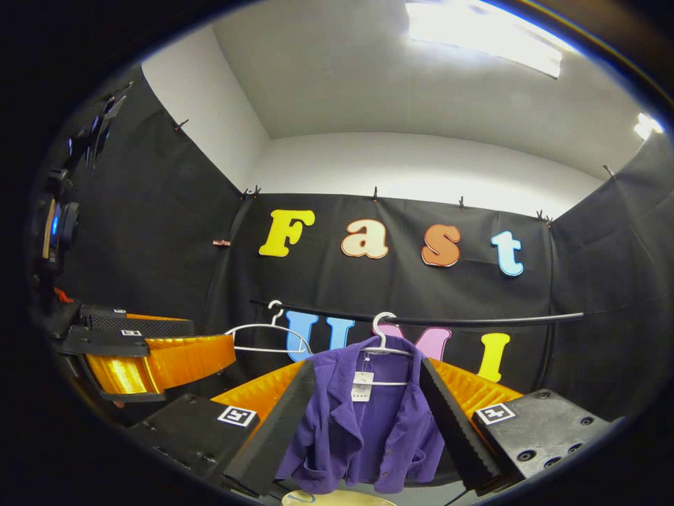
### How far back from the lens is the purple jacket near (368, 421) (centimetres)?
37.5

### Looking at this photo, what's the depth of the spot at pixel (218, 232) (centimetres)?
118.1

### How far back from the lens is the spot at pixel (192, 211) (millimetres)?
992

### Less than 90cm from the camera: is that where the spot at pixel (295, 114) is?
No.

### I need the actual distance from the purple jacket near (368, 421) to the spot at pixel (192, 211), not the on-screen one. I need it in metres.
1.238

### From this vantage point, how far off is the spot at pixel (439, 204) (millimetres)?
1146

